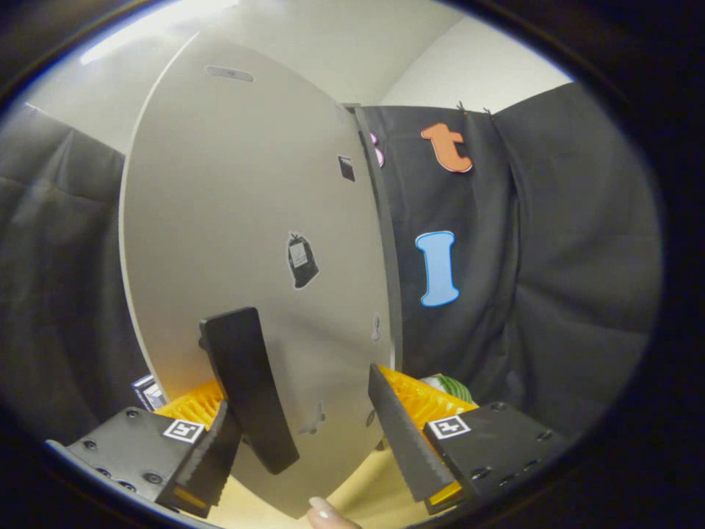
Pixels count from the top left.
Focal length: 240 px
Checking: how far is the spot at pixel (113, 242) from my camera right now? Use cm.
56.8 cm
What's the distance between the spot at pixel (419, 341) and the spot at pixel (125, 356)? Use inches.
45.5 in
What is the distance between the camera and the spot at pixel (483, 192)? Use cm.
82.1 cm
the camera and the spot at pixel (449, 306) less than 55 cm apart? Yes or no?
no
